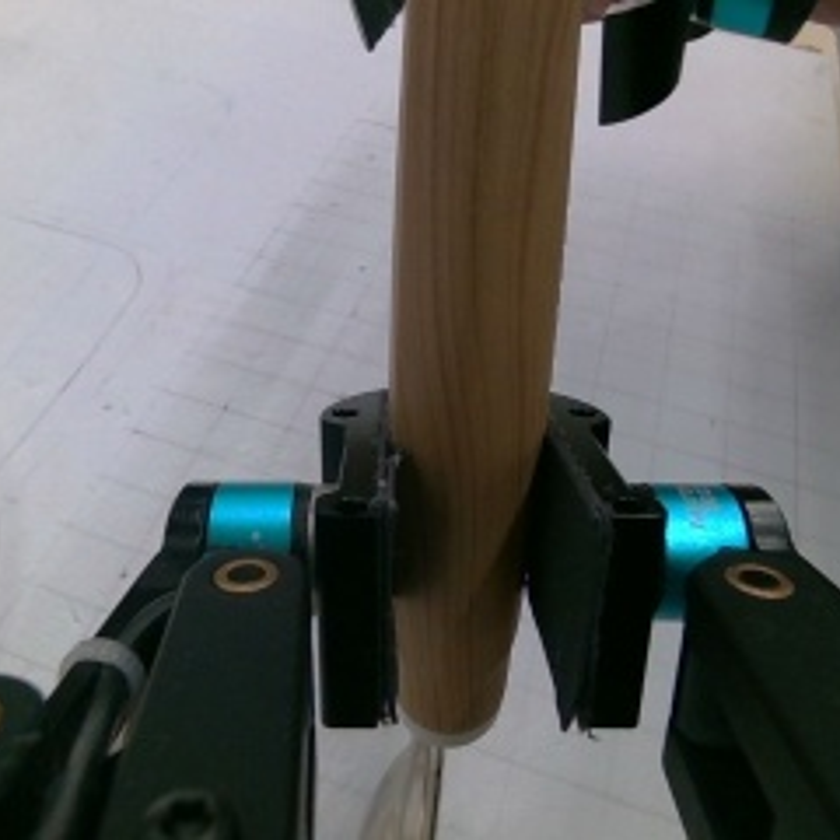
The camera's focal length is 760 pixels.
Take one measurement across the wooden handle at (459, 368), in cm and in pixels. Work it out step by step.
True size ≈ 1.8 cm
Edge pixels: (392, 365), (546, 374)
Size in pixels = √((546 - 392)² + (374 - 365)²) = 154 px
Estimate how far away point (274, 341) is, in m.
0.282
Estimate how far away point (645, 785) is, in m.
0.191
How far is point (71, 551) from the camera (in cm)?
22.3
